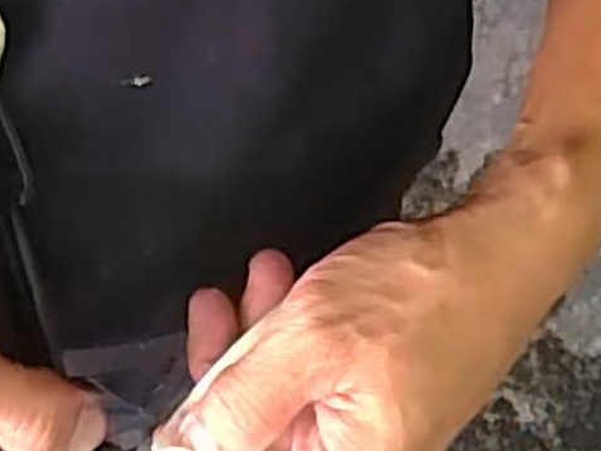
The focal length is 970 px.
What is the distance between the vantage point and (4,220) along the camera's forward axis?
0.30 m

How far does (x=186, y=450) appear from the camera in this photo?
312mm

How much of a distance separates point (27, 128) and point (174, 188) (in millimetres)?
61

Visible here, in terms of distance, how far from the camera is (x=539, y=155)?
31.5 cm

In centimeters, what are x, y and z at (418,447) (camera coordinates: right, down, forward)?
(3.4, 6.5, 28.9)

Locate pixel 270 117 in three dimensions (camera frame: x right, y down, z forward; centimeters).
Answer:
(-1.0, -3.5, 31.5)

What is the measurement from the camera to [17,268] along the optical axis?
0.999 ft

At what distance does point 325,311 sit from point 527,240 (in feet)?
0.21

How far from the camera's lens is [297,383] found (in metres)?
0.29

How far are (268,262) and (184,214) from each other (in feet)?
0.11

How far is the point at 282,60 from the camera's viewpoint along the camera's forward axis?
293 millimetres

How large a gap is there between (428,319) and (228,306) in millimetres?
85

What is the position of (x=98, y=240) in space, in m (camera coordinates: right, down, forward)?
(-0.069, 0.005, 0.323)

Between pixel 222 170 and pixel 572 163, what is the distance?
11.0cm

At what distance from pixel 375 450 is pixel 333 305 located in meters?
0.04

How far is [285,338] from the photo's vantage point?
11.31 inches

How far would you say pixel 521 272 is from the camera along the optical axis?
11.52 inches

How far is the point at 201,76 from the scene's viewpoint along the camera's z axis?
28.7 centimetres
